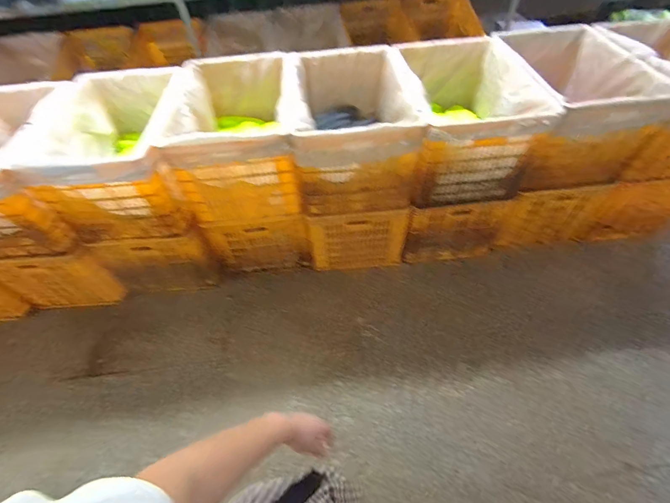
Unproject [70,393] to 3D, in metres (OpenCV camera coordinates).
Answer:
(-1.206, 0.644, 1.477)

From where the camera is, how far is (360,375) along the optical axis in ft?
4.581

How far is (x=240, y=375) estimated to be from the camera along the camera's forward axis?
1.491 meters

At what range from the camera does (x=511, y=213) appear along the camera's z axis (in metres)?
1.540

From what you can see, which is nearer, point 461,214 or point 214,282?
point 461,214

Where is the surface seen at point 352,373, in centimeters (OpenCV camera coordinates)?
(7.7, 52.9, 140.6)

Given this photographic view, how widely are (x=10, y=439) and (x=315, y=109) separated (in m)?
2.065

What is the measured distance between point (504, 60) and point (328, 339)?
4.757ft

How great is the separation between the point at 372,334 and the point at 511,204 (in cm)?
87.7

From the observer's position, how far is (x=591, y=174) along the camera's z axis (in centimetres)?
143.8

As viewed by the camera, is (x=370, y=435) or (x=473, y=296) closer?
(x=370, y=435)

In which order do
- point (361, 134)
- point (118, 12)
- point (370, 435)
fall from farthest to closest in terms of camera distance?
1. point (118, 12)
2. point (370, 435)
3. point (361, 134)

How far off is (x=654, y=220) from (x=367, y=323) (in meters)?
1.630

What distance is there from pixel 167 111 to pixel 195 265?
740 millimetres

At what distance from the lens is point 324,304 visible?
1694mm

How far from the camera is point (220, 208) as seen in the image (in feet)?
4.525

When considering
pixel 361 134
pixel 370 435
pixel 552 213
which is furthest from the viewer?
pixel 552 213

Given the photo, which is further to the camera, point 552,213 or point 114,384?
point 552,213

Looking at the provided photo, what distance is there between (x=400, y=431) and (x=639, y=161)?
1.518 metres

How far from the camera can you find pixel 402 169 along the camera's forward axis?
126.5 centimetres

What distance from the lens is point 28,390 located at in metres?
1.534

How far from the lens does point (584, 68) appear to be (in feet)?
5.081

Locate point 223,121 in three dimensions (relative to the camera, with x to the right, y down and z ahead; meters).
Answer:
(-0.563, -0.658, 1.643)
